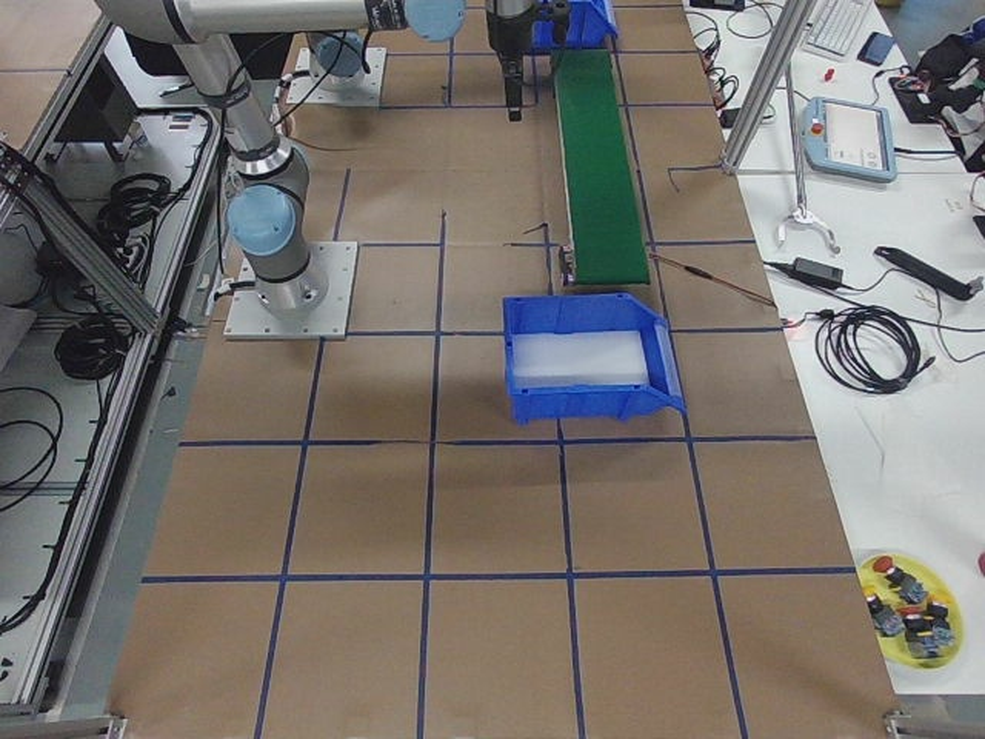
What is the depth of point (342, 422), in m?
1.086
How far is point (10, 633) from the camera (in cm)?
149.9
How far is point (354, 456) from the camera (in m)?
1.051
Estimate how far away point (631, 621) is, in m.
0.909
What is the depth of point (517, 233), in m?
1.314
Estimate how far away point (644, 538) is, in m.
0.974
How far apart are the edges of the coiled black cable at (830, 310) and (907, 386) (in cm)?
21.7
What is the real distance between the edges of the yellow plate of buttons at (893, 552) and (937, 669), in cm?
18.2
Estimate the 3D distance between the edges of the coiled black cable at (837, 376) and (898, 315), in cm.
21.9
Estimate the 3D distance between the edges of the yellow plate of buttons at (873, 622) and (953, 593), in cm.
16.6
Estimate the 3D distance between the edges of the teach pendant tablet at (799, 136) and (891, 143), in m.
0.243
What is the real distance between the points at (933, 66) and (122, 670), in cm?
267.6
